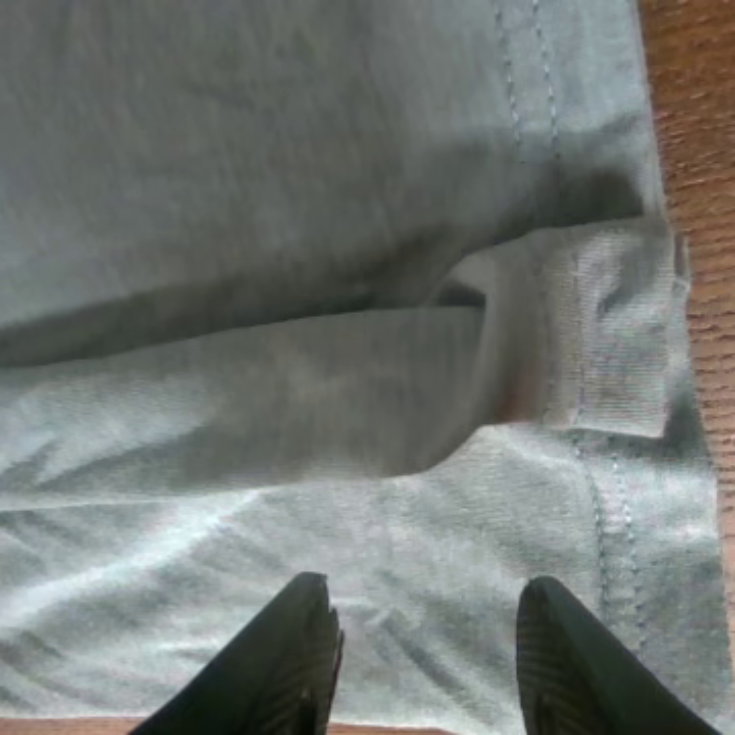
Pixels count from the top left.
how far left-right is the grey garment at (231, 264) relative to the hand
Roughly is fine. Answer in a sentence.
=> The left/right gap between the gripper fingers and the grey garment measures 4 centimeters left.
The grey garment: how far above or below the gripper axis, as the wrist camera sees it? Roughly is fine. Answer in a sentence.
=> To line the gripper up with the grey garment in its own frame, it must move 4 centimeters up.
